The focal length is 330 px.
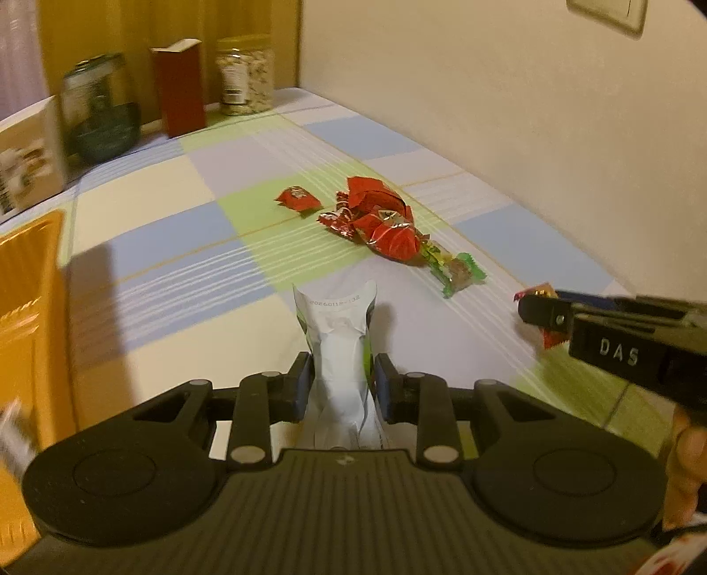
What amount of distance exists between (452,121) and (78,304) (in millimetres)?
467

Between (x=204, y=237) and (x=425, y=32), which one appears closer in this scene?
(x=204, y=237)

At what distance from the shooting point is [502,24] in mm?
254

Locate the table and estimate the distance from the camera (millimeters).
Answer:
[176, 238], 272 millimeters

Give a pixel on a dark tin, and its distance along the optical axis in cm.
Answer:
(99, 106), 32.8 cm

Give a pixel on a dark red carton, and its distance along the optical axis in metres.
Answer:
(179, 86), 0.384 metres

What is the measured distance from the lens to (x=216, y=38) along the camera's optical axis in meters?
0.46

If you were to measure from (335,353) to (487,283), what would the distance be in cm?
16.3

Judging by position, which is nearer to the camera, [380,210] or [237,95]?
[380,210]

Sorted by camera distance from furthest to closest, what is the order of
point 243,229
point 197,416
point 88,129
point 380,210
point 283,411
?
point 88,129
point 243,229
point 380,210
point 283,411
point 197,416

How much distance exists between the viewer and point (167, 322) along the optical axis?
0.21m

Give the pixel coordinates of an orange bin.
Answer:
(31, 318)

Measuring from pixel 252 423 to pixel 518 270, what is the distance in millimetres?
269

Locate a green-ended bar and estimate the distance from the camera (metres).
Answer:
(450, 270), 0.241 metres

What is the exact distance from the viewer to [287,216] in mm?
300

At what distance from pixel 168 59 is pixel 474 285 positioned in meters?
0.49

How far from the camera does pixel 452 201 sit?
33.7cm

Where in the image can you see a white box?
(27, 163)

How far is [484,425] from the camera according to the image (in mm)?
78

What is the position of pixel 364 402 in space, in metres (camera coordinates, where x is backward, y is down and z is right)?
(-0.132, 0.052, 0.009)

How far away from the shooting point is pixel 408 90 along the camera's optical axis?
0.42 m

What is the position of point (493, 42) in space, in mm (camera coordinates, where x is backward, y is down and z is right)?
(-277, -273, 172)

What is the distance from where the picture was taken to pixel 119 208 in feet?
1.00
